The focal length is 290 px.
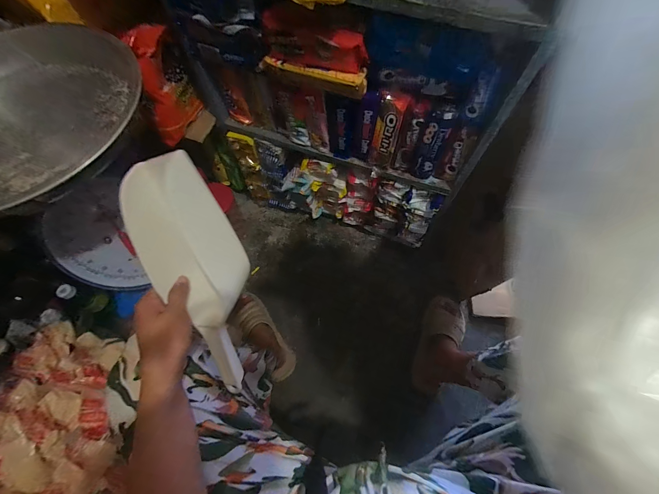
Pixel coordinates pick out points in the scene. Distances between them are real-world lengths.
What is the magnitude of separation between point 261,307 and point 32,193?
0.554 meters

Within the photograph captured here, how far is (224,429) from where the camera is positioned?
32.3 cm

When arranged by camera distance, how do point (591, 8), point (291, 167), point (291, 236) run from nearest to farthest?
point (591, 8) < point (291, 167) < point (291, 236)

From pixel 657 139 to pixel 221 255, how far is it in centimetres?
53.0

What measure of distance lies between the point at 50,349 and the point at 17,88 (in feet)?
1.413

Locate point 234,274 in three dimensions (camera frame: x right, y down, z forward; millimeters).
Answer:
(-104, 30, 316)

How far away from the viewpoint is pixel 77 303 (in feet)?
2.311

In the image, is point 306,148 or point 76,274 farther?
point 306,148

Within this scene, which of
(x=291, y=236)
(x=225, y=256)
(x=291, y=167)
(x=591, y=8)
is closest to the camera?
(x=225, y=256)

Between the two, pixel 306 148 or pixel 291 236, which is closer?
pixel 306 148

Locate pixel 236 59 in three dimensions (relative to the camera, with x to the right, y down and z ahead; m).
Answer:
(-0.159, -0.319, 0.490)

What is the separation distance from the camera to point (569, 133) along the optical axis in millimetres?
426

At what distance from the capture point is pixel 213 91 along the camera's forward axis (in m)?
0.599

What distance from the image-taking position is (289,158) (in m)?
0.708

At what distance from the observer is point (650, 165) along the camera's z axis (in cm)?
35.2

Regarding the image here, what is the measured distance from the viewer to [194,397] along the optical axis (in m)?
0.317

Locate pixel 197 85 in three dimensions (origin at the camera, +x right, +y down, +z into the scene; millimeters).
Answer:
(-273, -335, 595)

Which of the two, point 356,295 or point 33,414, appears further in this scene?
point 356,295

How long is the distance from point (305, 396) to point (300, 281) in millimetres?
306

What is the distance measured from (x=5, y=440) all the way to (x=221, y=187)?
2.011 ft

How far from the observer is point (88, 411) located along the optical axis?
48.2 centimetres

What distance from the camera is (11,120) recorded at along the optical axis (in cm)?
38.9
